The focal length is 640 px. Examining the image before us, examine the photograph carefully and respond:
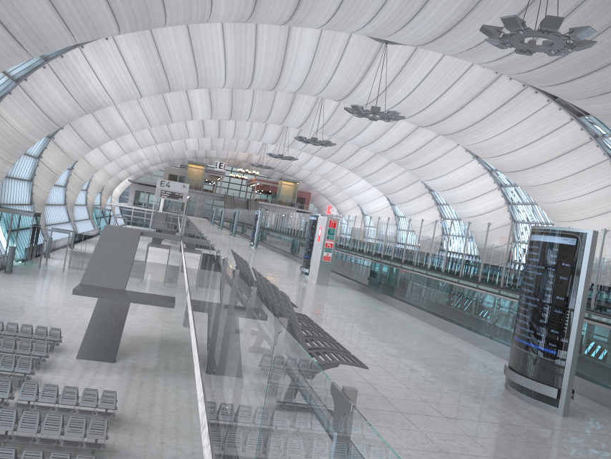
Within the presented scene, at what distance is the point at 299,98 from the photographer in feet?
201

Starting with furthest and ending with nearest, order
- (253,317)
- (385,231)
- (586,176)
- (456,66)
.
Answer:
(586,176)
(456,66)
(385,231)
(253,317)

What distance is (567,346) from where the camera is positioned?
641 cm

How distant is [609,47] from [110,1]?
22.3 meters

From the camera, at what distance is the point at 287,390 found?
2102 mm

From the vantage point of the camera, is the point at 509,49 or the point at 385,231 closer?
the point at 385,231

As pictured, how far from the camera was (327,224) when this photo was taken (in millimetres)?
16942

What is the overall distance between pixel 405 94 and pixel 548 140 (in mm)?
11236

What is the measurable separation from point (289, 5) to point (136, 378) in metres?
17.5

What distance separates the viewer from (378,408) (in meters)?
5.51

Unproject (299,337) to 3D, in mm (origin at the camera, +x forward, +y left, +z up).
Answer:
(4799, 48, -810)

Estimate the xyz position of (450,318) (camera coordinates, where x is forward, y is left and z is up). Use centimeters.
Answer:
(1165, -266, -162)

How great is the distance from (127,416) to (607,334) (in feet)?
49.8

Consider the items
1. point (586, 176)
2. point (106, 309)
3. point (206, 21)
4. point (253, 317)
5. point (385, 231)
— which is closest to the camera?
point (253, 317)

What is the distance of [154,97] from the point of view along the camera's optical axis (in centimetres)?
5936

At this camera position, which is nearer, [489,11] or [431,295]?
[431,295]

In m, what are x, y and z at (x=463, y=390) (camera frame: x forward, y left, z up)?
(6.78, -1.67, -1.71)

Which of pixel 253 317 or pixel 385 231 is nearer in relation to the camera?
pixel 253 317

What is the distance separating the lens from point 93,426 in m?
16.1

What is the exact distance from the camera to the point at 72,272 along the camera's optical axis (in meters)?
49.2

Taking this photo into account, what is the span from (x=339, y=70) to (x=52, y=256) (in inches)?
1243

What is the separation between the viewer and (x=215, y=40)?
41.5 m

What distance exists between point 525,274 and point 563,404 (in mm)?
1500
